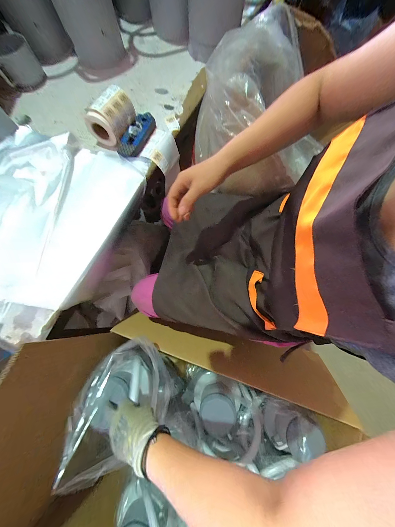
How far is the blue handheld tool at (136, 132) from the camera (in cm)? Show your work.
Opposite edges: (151, 113), (122, 157)
Real span parallel to the image plane ≈ 13.9 cm
Span in pixels = √((151 − 122)² + (157 − 113)²) = 53 px
Focal length ≈ 180 px
Depth = focal length × real span / span in pixels = 180 × 13.9 / 53 = 47.2 cm
